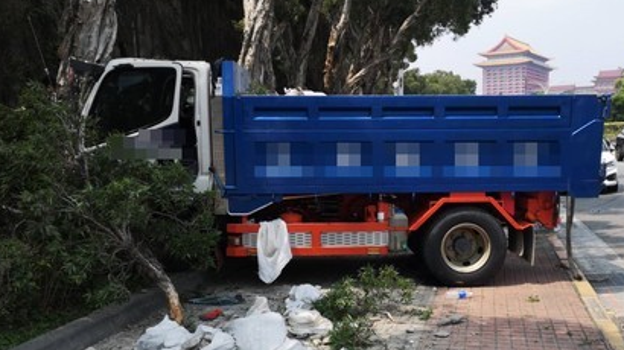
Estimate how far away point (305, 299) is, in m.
7.152
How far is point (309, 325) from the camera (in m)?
6.227
